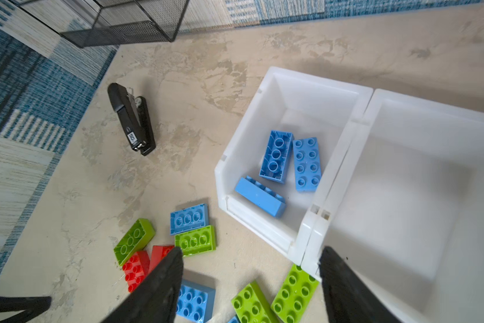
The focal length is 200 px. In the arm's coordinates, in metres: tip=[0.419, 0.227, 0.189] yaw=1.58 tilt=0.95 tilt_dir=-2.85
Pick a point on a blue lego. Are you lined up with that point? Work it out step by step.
Blue lego: pixel (305, 147)
Spot straight below the gripper: (294, 253)
Error right in the image ≈ 0.024 m
Error up in the image ≈ 0.114 m
Image right, in the arm's axes = (cos(yaw), sin(yaw)) = (cos(1.58), sin(1.58)) = (-0.009, 1.000)
Image up, in the arm's axes = (-sin(yaw), cos(yaw)) = (-1.000, -0.009)
Move = error right × image right + error up × image up = 0.024 × (-0.009, 1.000) + 0.114 × (-1.000, -0.009) = (-0.114, 0.023) m
Goal = tip + move = (0.419, 0.227) + (-0.114, 0.023) = (0.305, 0.250) m
Distance to move = √((-0.114)² + 0.023²) = 0.116 m
Lined up (within 0.02 m)? 0.116 ≥ 0.02, so no
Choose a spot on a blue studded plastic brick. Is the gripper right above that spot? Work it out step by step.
Blue studded plastic brick: pixel (271, 202)
Spot straight below the gripper: (294, 253)
Error right in the image ≈ -0.025 m
Error up in the image ≈ 0.051 m
Image right, in the arm's axes = (cos(yaw), sin(yaw)) = (cos(1.58), sin(1.58)) = (-0.009, 1.000)
Image up, in the arm's axes = (-sin(yaw), cos(yaw)) = (-1.000, -0.009)
Move = error right × image right + error up × image up = -0.025 × (-0.009, 1.000) + 0.051 × (-1.000, -0.009) = (-0.051, -0.025) m
Goal = tip + move = (0.419, 0.227) + (-0.051, -0.025) = (0.368, 0.202) m
Distance to move = √((-0.051)² + (-0.025)²) = 0.057 m
Lined up (within 0.02 m)? 0.057 ≥ 0.02, so no
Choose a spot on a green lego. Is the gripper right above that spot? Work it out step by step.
Green lego: pixel (140, 234)
Spot straight below the gripper: (294, 253)
Error right in the image ≈ -0.247 m
Error up in the image ≈ 0.025 m
Image right, in the arm's axes = (cos(yaw), sin(yaw)) = (cos(1.58), sin(1.58)) = (-0.009, 1.000)
Image up, in the arm's axes = (-sin(yaw), cos(yaw)) = (-1.000, -0.009)
Move = error right × image right + error up × image up = -0.247 × (-0.009, 1.000) + 0.025 × (-1.000, -0.009) = (-0.023, -0.247) m
Goal = tip + move = (0.419, 0.227) + (-0.023, -0.247) = (0.396, -0.020) m
Distance to move = √((-0.023)² + (-0.247)²) = 0.248 m
Lined up (within 0.02 m)? 0.248 ≥ 0.02, so no
